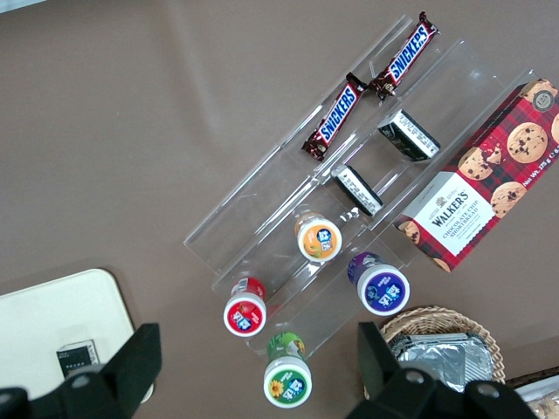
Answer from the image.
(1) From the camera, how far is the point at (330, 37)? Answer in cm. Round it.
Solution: 54
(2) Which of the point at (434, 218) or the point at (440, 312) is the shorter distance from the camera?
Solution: point at (434, 218)
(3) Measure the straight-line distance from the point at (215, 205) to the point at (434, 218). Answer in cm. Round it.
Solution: 33
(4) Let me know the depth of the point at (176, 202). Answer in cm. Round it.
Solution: 56
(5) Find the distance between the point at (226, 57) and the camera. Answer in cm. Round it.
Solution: 54
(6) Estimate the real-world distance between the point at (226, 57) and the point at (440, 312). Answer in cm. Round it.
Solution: 53
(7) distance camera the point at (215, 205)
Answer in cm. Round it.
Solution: 56
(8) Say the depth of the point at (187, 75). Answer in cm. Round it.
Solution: 54
